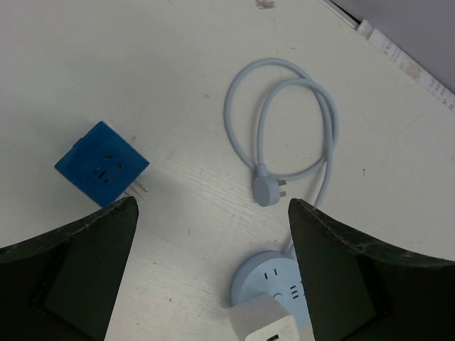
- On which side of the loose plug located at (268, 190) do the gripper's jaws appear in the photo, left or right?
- Left.
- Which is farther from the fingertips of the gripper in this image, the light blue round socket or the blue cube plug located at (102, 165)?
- The light blue round socket.
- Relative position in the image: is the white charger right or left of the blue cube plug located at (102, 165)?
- Right.
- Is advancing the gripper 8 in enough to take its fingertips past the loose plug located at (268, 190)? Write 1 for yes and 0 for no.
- 1
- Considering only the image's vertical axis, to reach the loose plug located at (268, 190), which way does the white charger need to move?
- Up.
